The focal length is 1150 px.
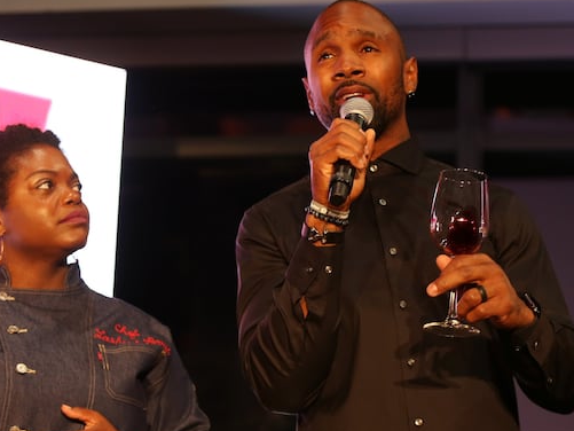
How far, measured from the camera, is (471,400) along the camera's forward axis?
2.29 meters

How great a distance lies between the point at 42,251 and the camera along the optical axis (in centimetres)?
258

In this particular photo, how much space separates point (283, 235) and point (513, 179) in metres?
2.46

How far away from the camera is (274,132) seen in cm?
485

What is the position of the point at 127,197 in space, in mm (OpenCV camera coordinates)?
(-684, -76, 4932)

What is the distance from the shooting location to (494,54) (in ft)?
14.9

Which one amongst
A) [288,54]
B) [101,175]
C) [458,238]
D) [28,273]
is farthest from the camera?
[288,54]

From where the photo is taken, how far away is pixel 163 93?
4.88 m

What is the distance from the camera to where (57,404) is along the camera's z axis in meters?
2.43

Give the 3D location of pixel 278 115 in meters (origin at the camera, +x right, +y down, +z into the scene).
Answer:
(-0.03, -0.43, 4.87)

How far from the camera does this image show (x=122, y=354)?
258 centimetres

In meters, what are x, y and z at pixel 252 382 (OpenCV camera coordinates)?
(-0.07, 0.33, 2.28)

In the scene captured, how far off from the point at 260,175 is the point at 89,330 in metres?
2.31

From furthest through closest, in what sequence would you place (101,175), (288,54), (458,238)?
(288,54), (101,175), (458,238)

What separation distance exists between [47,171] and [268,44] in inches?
85.2

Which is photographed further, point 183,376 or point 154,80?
point 154,80

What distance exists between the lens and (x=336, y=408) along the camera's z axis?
2.30 metres

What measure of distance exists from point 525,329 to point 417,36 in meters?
2.56

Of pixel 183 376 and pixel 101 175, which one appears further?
pixel 101 175

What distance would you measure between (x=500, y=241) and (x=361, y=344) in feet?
1.26

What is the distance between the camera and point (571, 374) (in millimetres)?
2243

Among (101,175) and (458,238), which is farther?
(101,175)

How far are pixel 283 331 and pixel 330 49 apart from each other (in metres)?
0.70
